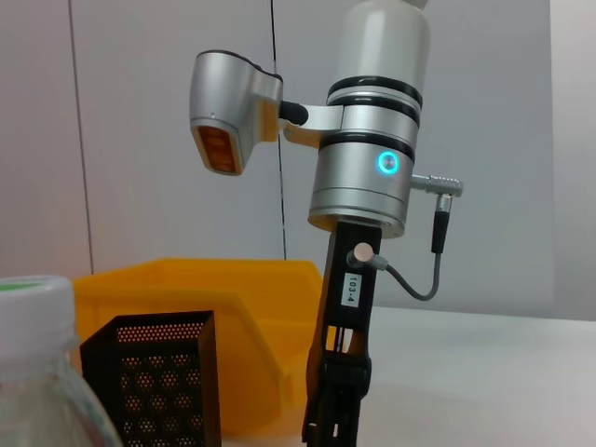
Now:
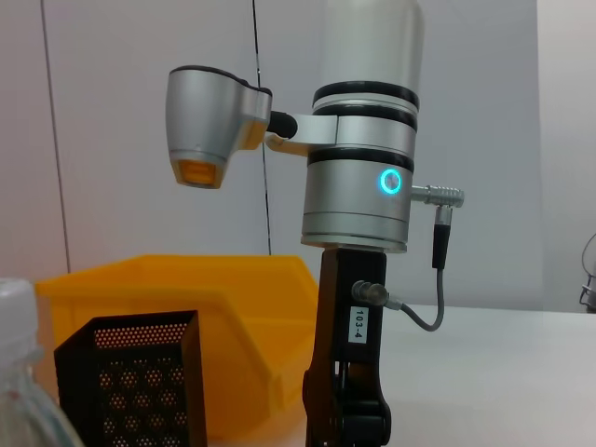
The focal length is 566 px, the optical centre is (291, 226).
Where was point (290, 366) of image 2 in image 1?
[300, 366]
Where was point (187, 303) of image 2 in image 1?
[204, 303]
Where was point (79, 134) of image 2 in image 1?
[104, 142]
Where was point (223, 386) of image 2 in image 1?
[236, 383]
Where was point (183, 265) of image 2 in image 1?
[201, 268]
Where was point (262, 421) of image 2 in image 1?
[273, 417]
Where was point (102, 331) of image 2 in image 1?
[124, 329]
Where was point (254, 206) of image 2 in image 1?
[270, 211]
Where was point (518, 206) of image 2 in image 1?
[529, 214]
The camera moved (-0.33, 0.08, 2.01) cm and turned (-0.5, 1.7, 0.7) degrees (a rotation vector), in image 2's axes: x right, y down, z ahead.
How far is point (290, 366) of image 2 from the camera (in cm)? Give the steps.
Match in image 1: (300, 366)
Lens distortion: small
Corrected for the turn = (300, 366) rotated by (0.5, -1.7, -0.7) degrees = (285, 361)
Parallax in x = 285 − 290 = -5 px, too small to triangulate
Depth ≈ 41.9 cm
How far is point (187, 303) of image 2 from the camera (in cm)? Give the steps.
Match in image 1: (204, 303)
Lens distortion: small
Corrected for the turn = (204, 303) rotated by (0.5, -1.7, -0.7) degrees = (188, 300)
Parallax in y = 300 − 303 = -3 px, too small to triangulate
Depth ≈ 41.3 cm
